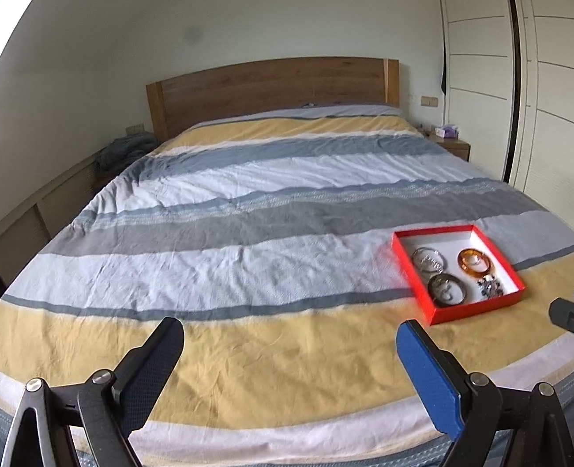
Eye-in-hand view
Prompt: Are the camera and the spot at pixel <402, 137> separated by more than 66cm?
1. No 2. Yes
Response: 2.

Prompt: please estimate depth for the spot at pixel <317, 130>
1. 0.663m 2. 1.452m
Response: 2.

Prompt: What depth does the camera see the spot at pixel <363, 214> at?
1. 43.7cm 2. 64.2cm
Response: 2.

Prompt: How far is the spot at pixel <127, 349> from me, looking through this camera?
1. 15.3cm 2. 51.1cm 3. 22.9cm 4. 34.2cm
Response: 4.

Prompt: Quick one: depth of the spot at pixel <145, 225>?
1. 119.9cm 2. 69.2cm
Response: 2.

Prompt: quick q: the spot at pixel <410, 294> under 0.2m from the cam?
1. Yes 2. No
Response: 2.

